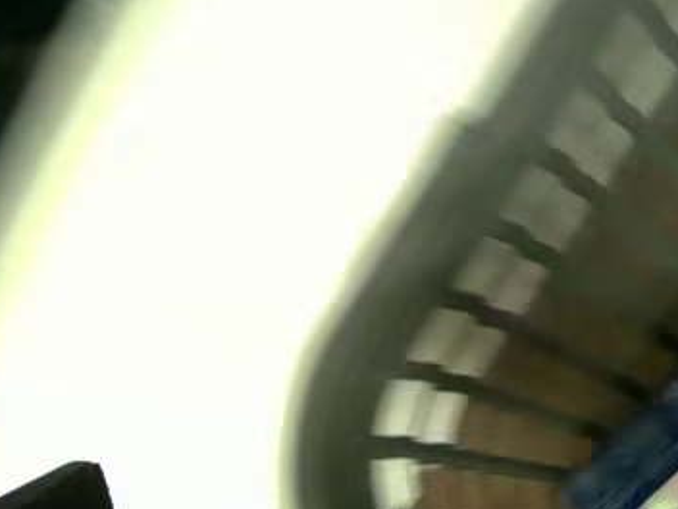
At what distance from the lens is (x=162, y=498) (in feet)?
1.17

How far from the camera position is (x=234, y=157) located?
331mm

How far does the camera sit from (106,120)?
0.35 metres

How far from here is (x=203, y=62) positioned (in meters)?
0.33

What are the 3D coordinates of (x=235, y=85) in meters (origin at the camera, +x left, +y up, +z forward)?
(0.051, 0.085, 0.327)

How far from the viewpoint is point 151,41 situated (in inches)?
13.27

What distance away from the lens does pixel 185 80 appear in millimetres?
334

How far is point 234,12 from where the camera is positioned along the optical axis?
323mm

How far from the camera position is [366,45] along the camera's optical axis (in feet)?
1.02

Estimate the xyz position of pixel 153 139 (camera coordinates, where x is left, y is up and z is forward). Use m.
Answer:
(0.095, 0.059, 0.342)

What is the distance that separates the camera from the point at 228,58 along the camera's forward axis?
0.33 m
